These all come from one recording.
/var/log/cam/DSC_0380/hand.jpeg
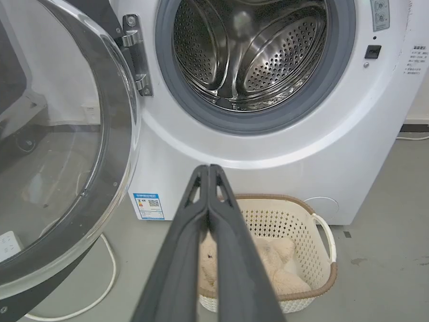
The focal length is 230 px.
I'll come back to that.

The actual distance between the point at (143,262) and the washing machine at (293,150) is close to forty-seven centimetres.
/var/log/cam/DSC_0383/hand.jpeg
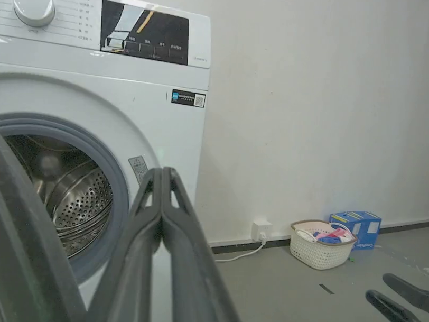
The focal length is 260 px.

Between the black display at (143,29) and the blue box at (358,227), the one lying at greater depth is the blue box.
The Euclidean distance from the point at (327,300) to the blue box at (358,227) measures fifty-eight centimetres.
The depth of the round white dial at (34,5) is thirty-one centimetres.
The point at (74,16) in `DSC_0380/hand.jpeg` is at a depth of twenty-two centimetres.
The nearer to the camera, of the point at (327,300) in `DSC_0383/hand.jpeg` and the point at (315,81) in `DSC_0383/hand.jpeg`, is the point at (327,300) in `DSC_0383/hand.jpeg`.
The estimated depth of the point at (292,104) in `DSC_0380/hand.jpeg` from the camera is forty-seven centimetres.
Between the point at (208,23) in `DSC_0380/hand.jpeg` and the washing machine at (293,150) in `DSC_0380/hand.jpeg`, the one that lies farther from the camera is the point at (208,23) in `DSC_0380/hand.jpeg`.
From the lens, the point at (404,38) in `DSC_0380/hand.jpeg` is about thirty-six centimetres away.
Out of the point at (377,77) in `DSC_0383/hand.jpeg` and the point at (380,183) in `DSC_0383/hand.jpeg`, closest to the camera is the point at (377,77) in `DSC_0383/hand.jpeg`.
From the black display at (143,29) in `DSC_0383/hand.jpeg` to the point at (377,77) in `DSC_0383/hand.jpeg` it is one hundred forty-three centimetres.
